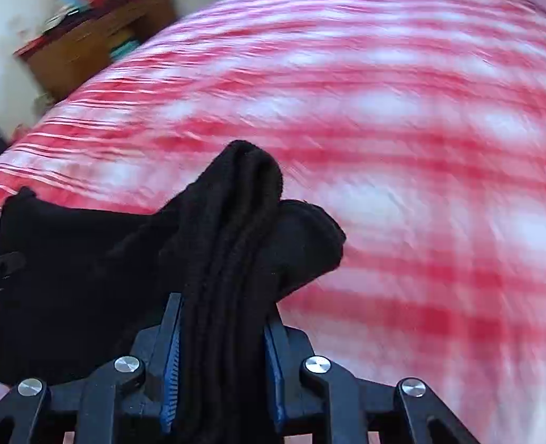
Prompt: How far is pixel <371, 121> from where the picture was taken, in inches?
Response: 14.0 in

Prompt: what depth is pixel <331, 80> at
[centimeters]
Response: 44.2 cm

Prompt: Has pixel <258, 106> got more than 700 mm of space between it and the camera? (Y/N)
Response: N

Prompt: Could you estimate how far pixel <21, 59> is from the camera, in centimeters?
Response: 147.7 cm

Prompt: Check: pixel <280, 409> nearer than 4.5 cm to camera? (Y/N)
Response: N

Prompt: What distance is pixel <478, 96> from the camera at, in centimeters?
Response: 35.1 cm

